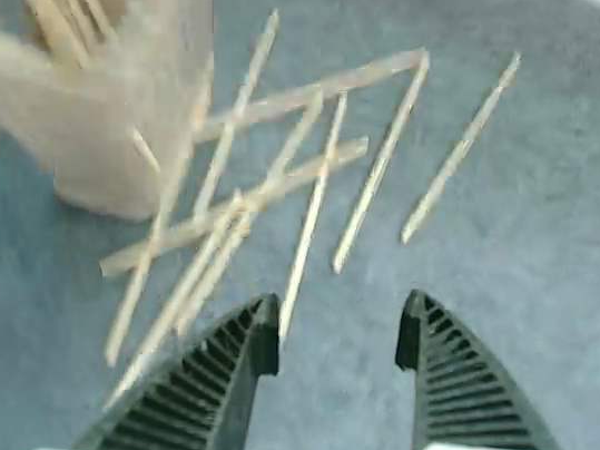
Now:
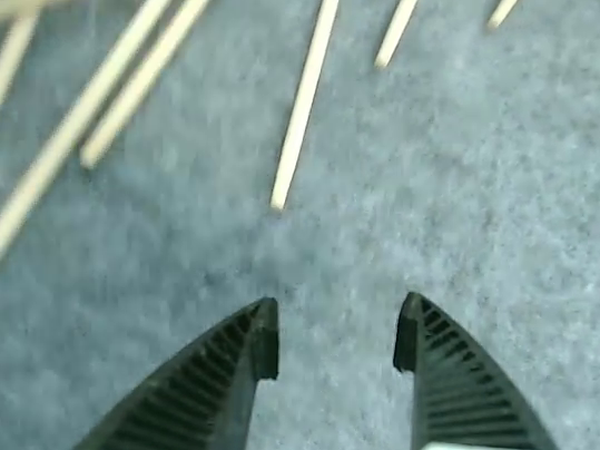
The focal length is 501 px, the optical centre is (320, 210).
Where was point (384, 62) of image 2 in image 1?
[337, 264]
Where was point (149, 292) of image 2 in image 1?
hidden
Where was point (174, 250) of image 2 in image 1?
hidden
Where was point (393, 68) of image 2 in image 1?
[343, 268]
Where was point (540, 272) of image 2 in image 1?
hidden
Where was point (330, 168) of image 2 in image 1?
[305, 331]
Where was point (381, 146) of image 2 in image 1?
[334, 316]
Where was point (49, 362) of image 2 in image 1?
out of view
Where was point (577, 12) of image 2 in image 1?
[456, 222]
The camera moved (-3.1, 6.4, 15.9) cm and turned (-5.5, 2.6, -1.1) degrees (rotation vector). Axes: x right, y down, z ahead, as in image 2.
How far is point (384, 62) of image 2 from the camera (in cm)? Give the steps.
In image 1: (337, 264)
Lens distortion: small
Corrected for the turn = (337, 264) rotated by (5.5, -2.6, 1.1) degrees = (314, 216)
Disparity in y = 216 − 62 = 154 px
Pixels from centre = 216 − 210 = 6 px
Depth = (focal length × move down − pixels from centre × move ahead) ÷ disparity = (501 × 6.4 − 6 × 15.9) ÷ 154 = (3206.4 − 95.4) ÷ 154 = 3111 ÷ 154 = 20.2 cm
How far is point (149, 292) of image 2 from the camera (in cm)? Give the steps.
In image 1: hidden, so can't triangulate
Depth by eye ≈ 16.1 cm
